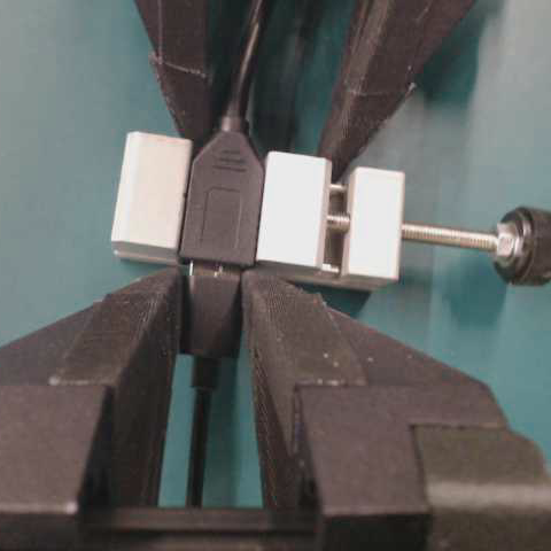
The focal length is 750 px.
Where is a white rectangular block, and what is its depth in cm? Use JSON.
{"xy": [375, 192], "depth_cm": 16.1}
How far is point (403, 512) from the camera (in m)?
0.069
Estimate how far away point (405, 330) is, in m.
0.181
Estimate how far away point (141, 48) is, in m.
0.187
